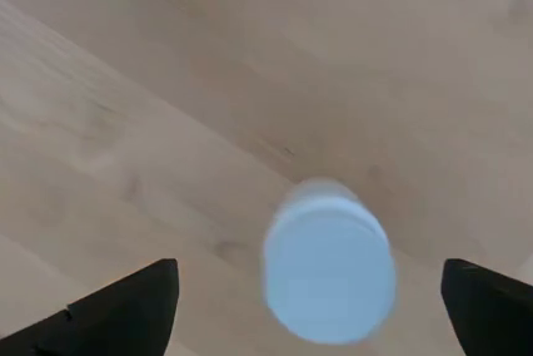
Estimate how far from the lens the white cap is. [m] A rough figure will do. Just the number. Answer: 0.10
